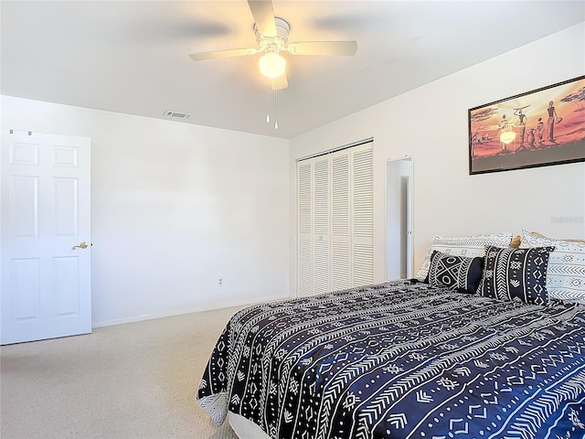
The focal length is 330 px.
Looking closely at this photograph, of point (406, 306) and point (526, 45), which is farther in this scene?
point (526, 45)

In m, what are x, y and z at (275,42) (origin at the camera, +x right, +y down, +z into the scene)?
(-0.10, -1.09, 2.05)

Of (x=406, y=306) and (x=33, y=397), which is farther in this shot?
(x=33, y=397)

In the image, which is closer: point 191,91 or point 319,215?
point 191,91

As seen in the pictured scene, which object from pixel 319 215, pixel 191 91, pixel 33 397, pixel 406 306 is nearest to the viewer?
pixel 406 306

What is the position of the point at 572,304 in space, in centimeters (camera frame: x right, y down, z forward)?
(158, 48, 187)

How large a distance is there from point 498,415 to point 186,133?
4.40m

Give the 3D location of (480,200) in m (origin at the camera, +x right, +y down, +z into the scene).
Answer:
(1.56, -0.16, 2.76)

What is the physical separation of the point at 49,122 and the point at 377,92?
357 cm

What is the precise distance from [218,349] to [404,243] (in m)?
2.40

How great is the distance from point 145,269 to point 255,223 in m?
1.64

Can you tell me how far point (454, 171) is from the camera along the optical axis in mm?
2953

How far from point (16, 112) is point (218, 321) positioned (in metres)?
3.14

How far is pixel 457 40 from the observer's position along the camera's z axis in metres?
2.40

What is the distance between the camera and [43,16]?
6.93ft

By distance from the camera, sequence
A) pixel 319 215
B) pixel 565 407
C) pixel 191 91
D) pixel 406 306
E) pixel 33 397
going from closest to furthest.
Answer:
pixel 565 407 → pixel 406 306 → pixel 33 397 → pixel 191 91 → pixel 319 215

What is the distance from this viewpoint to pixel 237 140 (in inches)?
191

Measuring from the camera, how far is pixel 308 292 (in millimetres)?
4973

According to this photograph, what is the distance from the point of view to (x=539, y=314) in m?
1.75

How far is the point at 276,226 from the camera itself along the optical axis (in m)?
5.23

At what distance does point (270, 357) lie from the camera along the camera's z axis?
4.83 ft

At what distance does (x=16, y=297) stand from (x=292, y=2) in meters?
3.71

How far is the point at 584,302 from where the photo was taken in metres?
1.86
